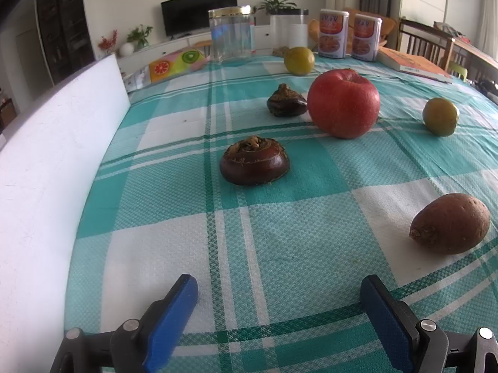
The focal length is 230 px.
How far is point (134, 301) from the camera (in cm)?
10.8
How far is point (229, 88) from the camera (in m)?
0.284
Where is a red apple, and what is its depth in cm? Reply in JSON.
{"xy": [344, 101], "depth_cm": 16.0}
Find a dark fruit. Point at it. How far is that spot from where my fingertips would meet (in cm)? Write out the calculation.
Where the fingertips would meet: pixel (276, 275), depth ≈ 13.1 cm
Dark fruit: pixel (254, 161), depth ≈ 14.3 cm
Ahead = object depth - fingertip depth = 14.3 - 13.1 = 1.2 cm
Right of the fingertips ≈ -1.4 cm
Down from the fingertips ≈ -7.0 cm
Total distance = √(ahead² + right² + down²) = √(1.2² + (-1.4)² + (-7.0)²) = 7.2 cm
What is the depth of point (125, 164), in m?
0.186
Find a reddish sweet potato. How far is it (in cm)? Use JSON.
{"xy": [453, 222], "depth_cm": 10.2}
